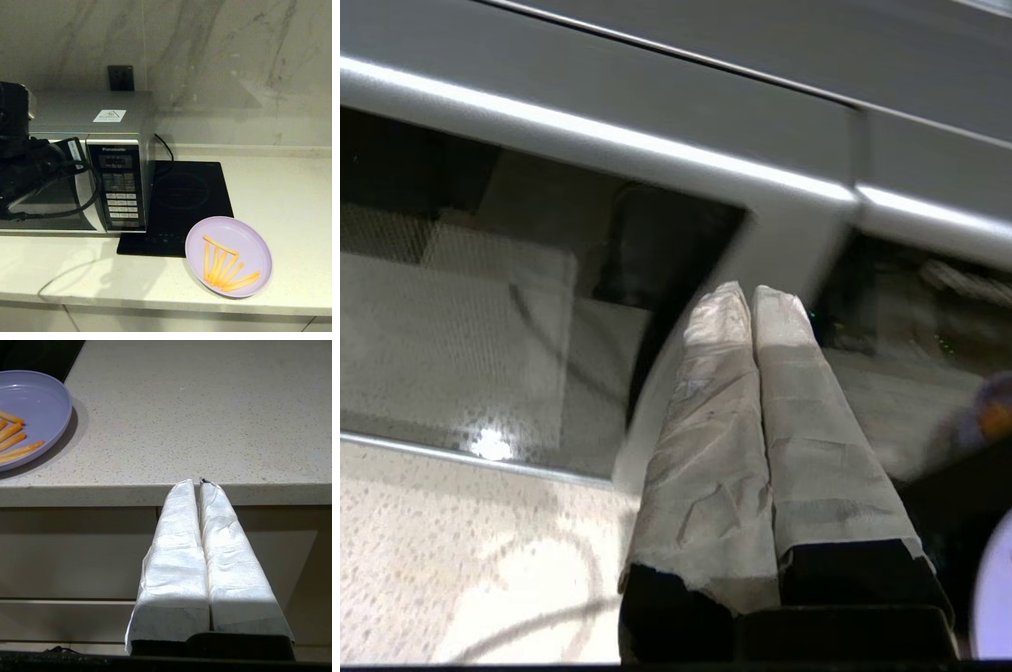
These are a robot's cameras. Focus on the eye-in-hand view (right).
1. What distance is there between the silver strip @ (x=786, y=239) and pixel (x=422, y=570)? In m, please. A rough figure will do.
Approximately 0.29 meters.
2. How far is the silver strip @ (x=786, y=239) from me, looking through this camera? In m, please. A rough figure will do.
About 0.16 meters.
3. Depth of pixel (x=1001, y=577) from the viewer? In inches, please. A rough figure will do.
Its depth is about 15 inches.
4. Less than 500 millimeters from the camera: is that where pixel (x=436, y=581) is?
yes
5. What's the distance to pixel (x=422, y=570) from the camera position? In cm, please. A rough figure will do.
Approximately 33 centimeters.
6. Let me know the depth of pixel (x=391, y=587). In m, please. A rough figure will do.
I'd estimate 0.33 meters.
